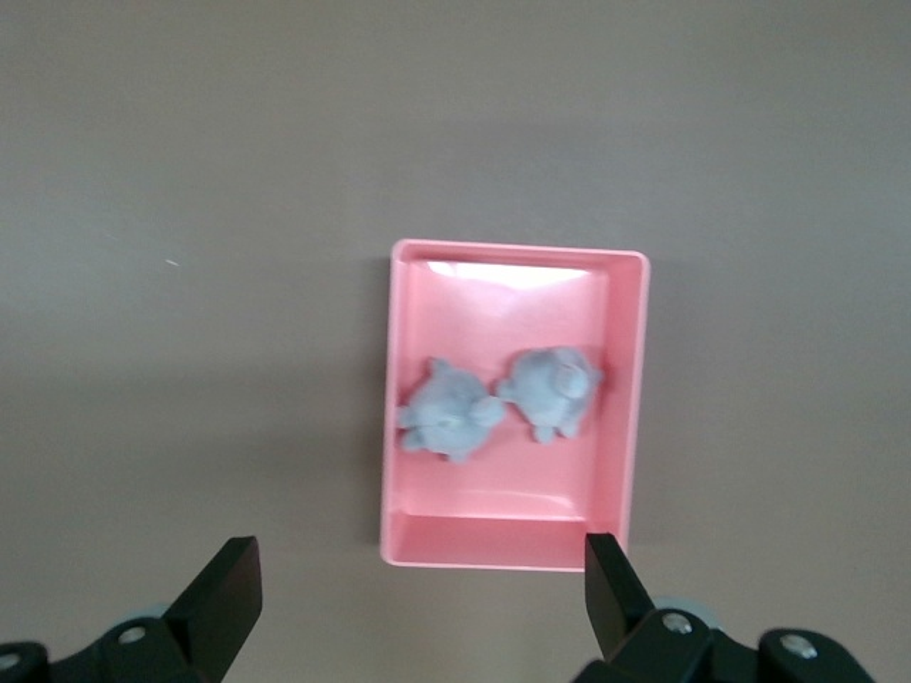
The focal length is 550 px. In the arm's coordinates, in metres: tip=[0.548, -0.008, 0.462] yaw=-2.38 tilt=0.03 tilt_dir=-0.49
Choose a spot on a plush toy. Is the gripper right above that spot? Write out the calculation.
Plush toy: pixel (450, 416)
Going straight down, the gripper lands at: (449, 365)
Gap right in the image: about 0.001 m
Gap up in the image: about -0.047 m
Image right, in the arm's axes = (cos(yaw), sin(yaw)) = (cos(-2.38), sin(-2.38)) = (-0.724, -0.690)
Image up, in the arm's axes = (-sin(yaw), cos(yaw)) = (0.690, -0.724)
Move = gap right * image right + gap up * image up = 0.001 * (-0.724, -0.690) + (-0.047) * (0.690, -0.724) = (-0.033, 0.033) m
Target = tip + move = (0.548, -0.008) + (-0.033, 0.033) = (0.515, 0.025) m
Distance to move = sqrt((-0.033)^2 + 0.033^2) = 0.047 m
Lined up (within 0.02 m)? 0.047 >= 0.02, so no
